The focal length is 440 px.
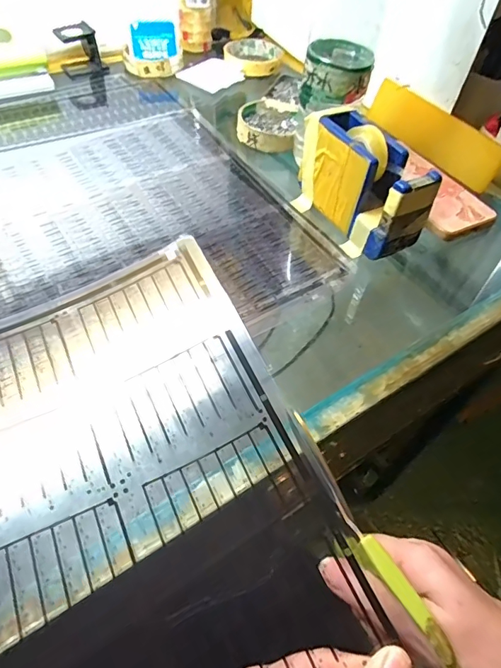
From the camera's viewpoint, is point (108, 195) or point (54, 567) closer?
point (54, 567)

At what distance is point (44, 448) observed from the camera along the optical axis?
277 mm

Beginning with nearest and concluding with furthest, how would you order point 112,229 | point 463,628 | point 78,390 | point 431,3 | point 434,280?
1. point 463,628
2. point 78,390
3. point 112,229
4. point 431,3
5. point 434,280

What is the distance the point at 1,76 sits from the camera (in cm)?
55.1

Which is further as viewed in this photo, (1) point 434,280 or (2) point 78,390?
(1) point 434,280

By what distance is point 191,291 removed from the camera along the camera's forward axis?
0.327 m

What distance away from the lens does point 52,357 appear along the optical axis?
31.4cm

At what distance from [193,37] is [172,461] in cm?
66.8

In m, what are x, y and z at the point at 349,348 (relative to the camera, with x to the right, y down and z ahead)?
(0.123, 0.018, 0.553)

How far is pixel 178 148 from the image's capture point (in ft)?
1.660

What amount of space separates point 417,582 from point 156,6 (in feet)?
2.500

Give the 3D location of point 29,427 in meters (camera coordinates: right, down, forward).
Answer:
(-0.142, 0.060, 0.284)

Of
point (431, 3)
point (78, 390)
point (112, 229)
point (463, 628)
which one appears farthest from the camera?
point (431, 3)

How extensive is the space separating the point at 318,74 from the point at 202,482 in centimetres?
37.8

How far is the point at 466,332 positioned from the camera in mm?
366

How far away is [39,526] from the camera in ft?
0.820

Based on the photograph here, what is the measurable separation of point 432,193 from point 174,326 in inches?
9.39

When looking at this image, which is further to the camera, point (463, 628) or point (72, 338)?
point (72, 338)

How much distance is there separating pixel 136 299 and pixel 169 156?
238mm

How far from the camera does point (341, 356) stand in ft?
1.747

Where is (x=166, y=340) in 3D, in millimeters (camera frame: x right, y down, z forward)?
(-60, 4, 316)

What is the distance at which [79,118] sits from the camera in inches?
25.95

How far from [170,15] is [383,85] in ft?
1.093
